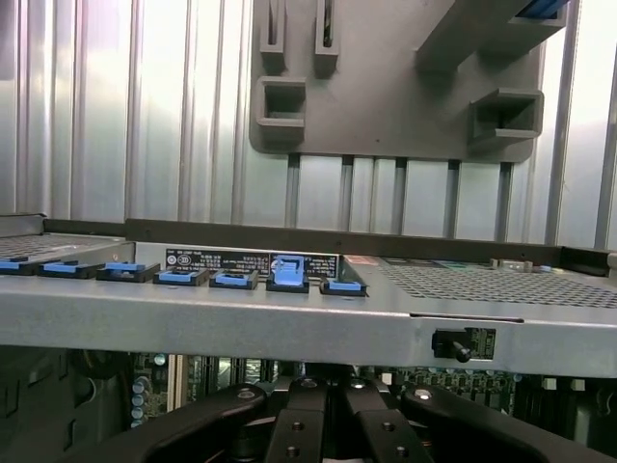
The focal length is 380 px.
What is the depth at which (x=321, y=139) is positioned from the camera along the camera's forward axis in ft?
0.897

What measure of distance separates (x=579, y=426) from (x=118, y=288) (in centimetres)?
32.5

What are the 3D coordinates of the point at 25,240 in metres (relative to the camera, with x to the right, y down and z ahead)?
(-0.170, 0.003, 0.226)

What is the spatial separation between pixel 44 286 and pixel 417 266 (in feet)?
0.620

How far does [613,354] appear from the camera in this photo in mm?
118

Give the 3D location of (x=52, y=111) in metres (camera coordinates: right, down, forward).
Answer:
(-0.185, -0.090, 0.271)

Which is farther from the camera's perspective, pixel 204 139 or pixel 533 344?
pixel 204 139

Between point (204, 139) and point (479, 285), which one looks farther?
point (204, 139)

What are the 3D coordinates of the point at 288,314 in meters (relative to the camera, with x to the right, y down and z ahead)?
(-0.006, 0.024, 0.115)

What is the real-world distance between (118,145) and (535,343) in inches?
11.02

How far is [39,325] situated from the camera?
11.3 cm

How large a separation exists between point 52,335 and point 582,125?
35.1 centimetres

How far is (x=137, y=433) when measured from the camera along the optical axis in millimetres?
79

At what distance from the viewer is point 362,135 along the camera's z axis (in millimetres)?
274

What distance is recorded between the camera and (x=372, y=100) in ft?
0.893

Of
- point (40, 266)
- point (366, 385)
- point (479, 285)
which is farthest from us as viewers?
point (479, 285)

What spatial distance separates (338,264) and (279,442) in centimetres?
19.2

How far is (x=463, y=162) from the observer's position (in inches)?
11.11

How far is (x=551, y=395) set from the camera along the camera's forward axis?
0.270 meters

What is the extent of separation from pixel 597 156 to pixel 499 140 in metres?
0.102

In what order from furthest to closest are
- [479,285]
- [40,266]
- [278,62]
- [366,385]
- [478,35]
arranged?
[278,62] → [478,35] → [479,285] → [40,266] → [366,385]

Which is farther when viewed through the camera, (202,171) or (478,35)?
(202,171)

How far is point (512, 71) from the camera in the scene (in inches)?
10.77
